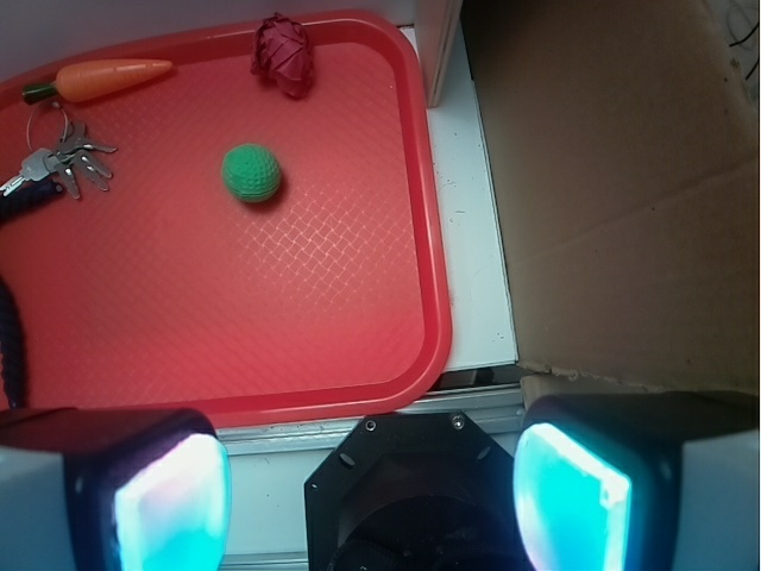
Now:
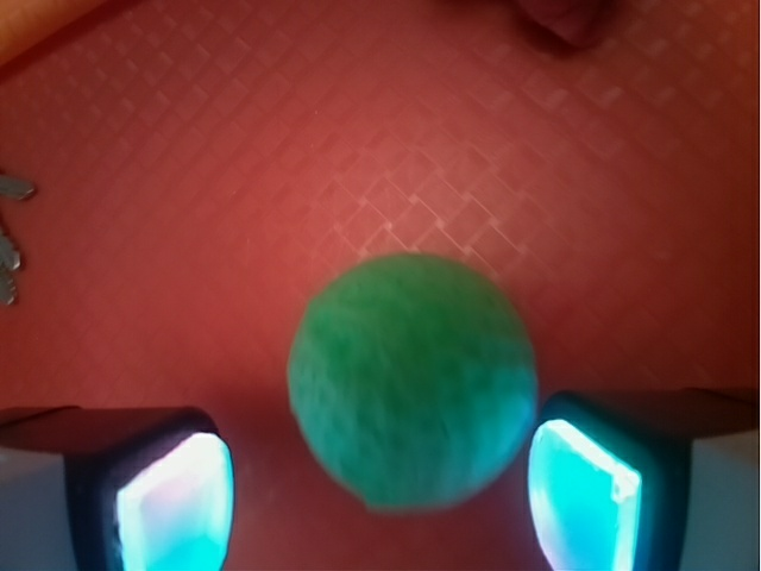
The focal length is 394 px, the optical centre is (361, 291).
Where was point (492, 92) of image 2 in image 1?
[277, 111]
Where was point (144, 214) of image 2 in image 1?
[165, 154]
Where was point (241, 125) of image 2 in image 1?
[200, 124]
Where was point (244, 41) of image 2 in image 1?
[199, 98]
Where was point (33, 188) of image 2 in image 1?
[115, 148]
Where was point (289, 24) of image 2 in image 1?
[214, 92]
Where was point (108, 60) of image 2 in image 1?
[147, 103]
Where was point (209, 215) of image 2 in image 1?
[190, 152]
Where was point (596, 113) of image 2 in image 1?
[306, 115]
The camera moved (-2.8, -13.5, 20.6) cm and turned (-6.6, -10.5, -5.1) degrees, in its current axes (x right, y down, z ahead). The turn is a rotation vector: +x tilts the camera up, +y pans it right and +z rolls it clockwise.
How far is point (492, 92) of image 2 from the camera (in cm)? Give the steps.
Same point in image 1: (277, 111)
Lens distortion: small
Without the rotation = (277, 111) rotated by (6.6, 10.5, 5.1) degrees = (367, 53)
Shift in x = 367 - 492 = -125 px
Pixels from centre = 367 - 361 = 6 px
Depth = (focal length · move right - pixels from centre · move ahead) / shift = (394 · (-2.8) - 6 · 20.6) / (-125) = (-1103.2 - 123.6) / (-125) = -1226.8 / (-125) = 9.8 cm
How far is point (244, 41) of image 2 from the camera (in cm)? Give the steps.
Same point in image 1: (199, 98)
Lens distortion: too large to triangulate
Depth by eye ≈ 10.0 cm
